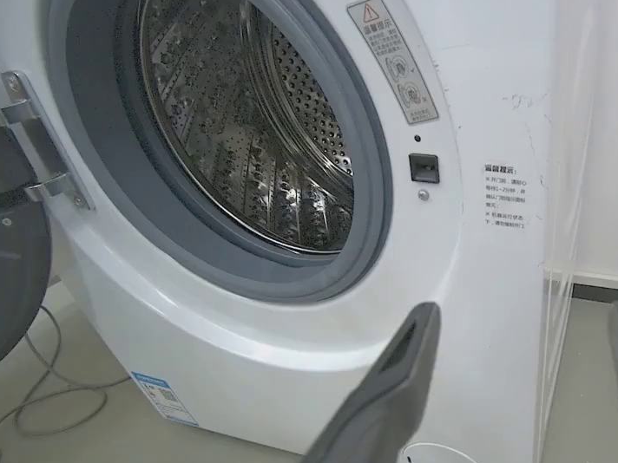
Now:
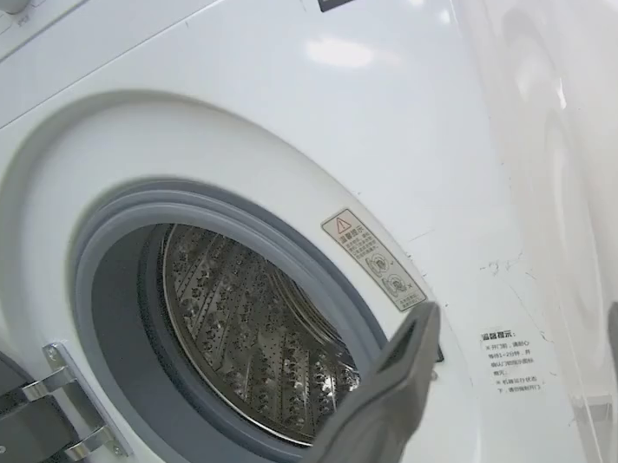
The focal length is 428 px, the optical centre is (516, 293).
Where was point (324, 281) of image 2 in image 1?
[337, 71]
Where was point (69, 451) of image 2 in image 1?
[28, 190]
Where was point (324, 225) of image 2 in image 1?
[349, 9]
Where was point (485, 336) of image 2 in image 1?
[488, 167]
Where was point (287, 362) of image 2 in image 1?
[253, 161]
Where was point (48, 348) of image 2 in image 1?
[8, 76]
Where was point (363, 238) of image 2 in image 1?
[388, 35]
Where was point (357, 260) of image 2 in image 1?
[376, 57]
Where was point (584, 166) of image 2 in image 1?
[604, 35]
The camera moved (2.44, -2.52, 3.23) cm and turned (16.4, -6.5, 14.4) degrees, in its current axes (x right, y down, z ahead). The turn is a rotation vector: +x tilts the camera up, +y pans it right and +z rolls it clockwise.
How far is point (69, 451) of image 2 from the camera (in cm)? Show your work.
In image 1: (28, 190)
Lens distortion: too large to triangulate
Depth by eye ≈ 41.6 cm
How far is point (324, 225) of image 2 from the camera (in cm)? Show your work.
In image 1: (349, 9)
Lens distortion: too large to triangulate
Depth by eye ≈ 29.3 cm
